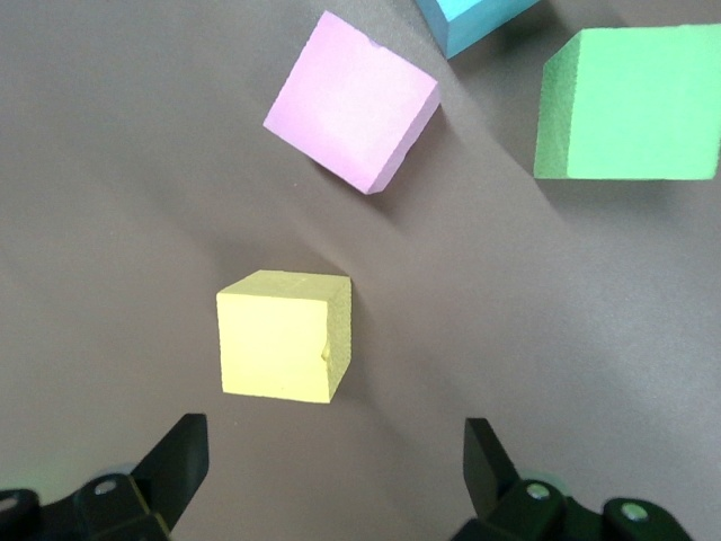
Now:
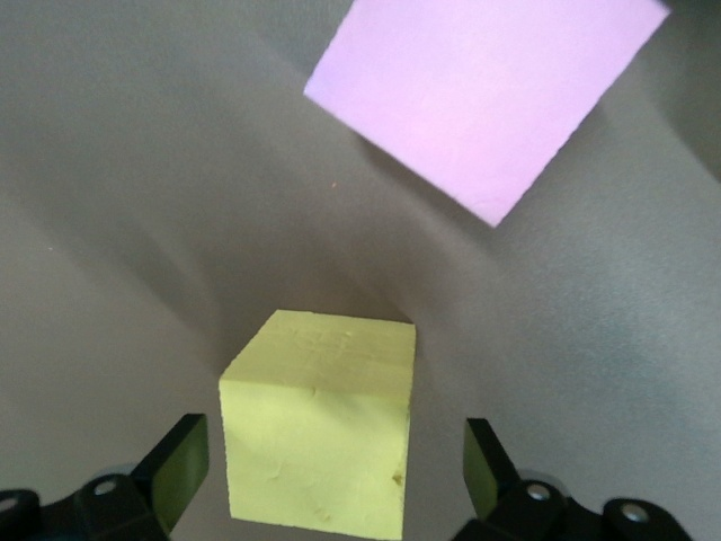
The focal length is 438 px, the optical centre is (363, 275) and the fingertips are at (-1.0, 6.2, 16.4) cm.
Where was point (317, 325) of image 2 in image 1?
[284, 276]
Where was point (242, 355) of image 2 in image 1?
[232, 286]
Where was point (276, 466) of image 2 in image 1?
[251, 351]
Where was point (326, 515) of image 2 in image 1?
[281, 386]
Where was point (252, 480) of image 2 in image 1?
[236, 363]
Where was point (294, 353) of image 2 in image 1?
[265, 286]
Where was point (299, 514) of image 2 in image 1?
[265, 386]
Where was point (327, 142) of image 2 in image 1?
[290, 158]
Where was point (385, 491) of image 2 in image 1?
[318, 366]
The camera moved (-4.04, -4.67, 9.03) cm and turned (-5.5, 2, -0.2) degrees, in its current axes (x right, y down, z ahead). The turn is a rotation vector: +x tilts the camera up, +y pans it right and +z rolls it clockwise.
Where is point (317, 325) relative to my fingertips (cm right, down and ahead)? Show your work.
Same point in image 1: (284, 276)
Lens distortion: small
Corrected for the turn = (284, 276) rotated by (5.5, -2, 0.2) degrees = (268, 233)
Shift in y = 233 - 325 = -92 px
Pixels from centre = 233 - 275 = -42 px
Depth = (focal length · move down - pixels from centre · move ahead) / shift = (438 · (-4.67) - (-42) · 9.03) / (-92) = (-2045.46 - (-379.26)) / (-92) = -1666.2 / (-92) = 18.1 cm
Right of the camera = (x - centre x) · depth / focal length = (317 - 363) · 18.1 / 438 = -1.9 cm
Down from the camera = (y - centre y) · depth / focal length = (325 - 275) · 18.1 / 438 = 2.1 cm
Offset = (right, down, depth) - fingertips = (-1.9, 2.1, 18.1) - (-1.0, 6.2, 16.4) = (-0.9, -4.1, 1.7) cm
Is that point where the fingertips would close? no
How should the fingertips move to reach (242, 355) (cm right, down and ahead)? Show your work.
Same point in image 1: (232, 286)
Lens distortion: small
Corrected for the turn = (232, 286) rotated by (5.5, -2, 0.2) degrees = (215, 243)
Shift in y = 243 - 355 = -112 px
Pixels from centre = 243 - 275 = -32 px
Depth = (focal length · move down - pixels from centre · move ahead) / shift = (438 · (-4.67) - (-32) · 9.03) / (-112) = (-2045.46 - (-288.96)) / (-112) = -1756.5 / (-112) = 15.7 cm
Right of the camera = (x - centre x) · depth / focal length = (242 - 363) · 15.7 / 438 = -4.3 cm
Down from the camera = (y - centre y) · depth / focal length = (355 - 275) · 15.7 / 438 = 2.9 cm
Offset = (right, down, depth) - fingertips = (-4.3, 2.9, 15.7) - (-1.0, 6.2, 16.4) = (-3.3, -3.3, -0.7) cm
Is that point where the fingertips would close? no
